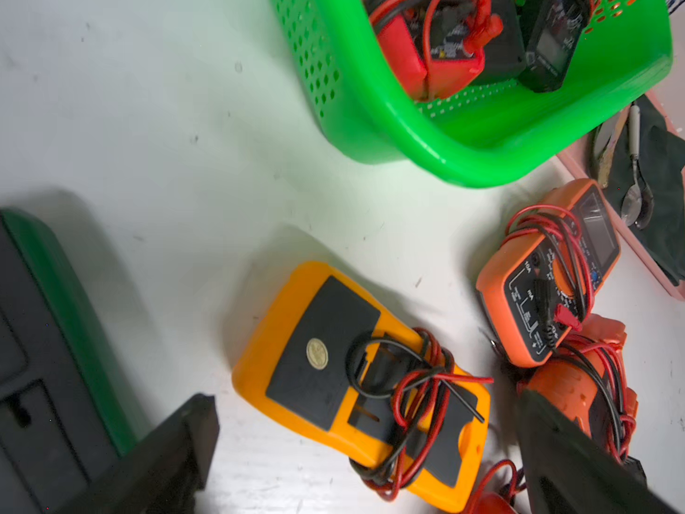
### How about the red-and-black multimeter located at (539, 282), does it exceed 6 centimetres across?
yes

